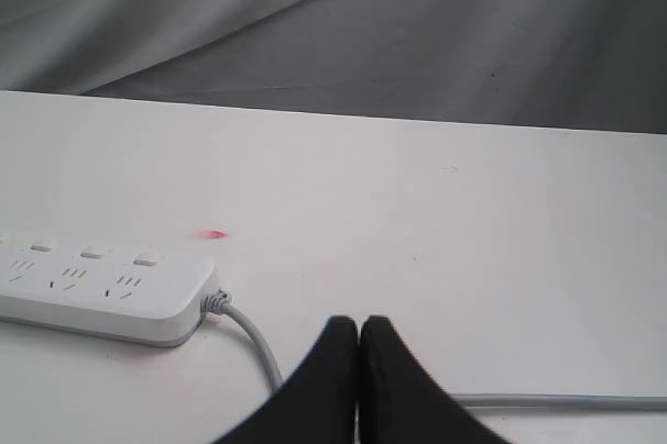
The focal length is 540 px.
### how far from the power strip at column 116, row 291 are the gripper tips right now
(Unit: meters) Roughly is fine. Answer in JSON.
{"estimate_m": 0.28}

